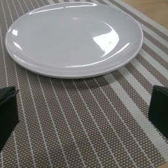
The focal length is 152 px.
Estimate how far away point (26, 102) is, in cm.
16.8
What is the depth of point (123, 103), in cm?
16.2
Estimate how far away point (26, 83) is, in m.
0.186
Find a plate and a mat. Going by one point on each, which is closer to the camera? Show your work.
Plate: pixel (73, 37), depth ≈ 23.8 cm
Mat: pixel (76, 118), depth ≈ 15.2 cm
Comparison: 15.2 < 23.8
Answer: mat
